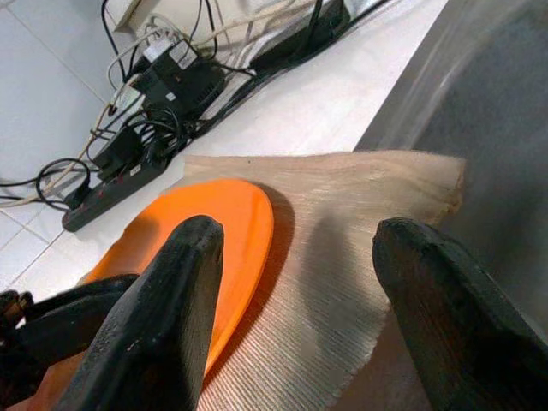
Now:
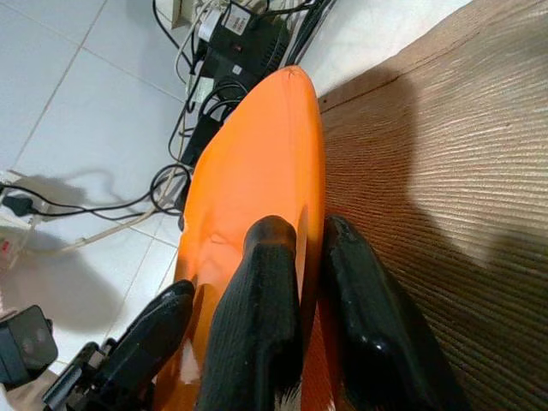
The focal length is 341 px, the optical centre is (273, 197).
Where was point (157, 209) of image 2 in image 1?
[39, 198]
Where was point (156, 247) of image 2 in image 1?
[23, 238]
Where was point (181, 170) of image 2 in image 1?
[81, 167]
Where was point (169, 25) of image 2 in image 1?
[113, 27]
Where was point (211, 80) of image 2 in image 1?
[141, 95]
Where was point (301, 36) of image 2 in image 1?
[237, 96]
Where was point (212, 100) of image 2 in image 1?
[140, 116]
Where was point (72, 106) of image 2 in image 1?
out of view
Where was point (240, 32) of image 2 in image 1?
[183, 67]
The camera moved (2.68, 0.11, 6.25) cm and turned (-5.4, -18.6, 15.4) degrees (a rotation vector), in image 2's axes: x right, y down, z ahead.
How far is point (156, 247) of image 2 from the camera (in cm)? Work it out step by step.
In image 1: (23, 238)
Lens distortion: small
With the camera's turn undone = (23, 238) rotated by (5.4, 18.6, -15.4) degrees = (177, 243)
Disparity in x = 177 - 156 = 21 px
Pixels from centre = 177 - 273 = -96 px
Depth = (focal length * move right - pixels from centre * move ahead) / disparity = (341 * 2.68 - (-96) * 6.25) / 21 = (913.88 - (-600)) / 21 = 1513.88 / 21 = 72.1 cm
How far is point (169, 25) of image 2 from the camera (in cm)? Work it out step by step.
In image 1: (113, 27)
Lens distortion: small
With the camera's turn undone = (113, 27) rotated by (5.4, 18.6, -15.4) degrees = (189, 39)
Disparity in x = 189 - 169 = 20 px
Pixels from centre = 189 - 273 = -84 px
Depth = (focal length * move right - pixels from centre * move ahead) / disparity = (341 * 2.68 - (-84) * 6.25) / 20 = (913.88 - (-525)) / 20 = 1438.88 / 20 = 71.9 cm
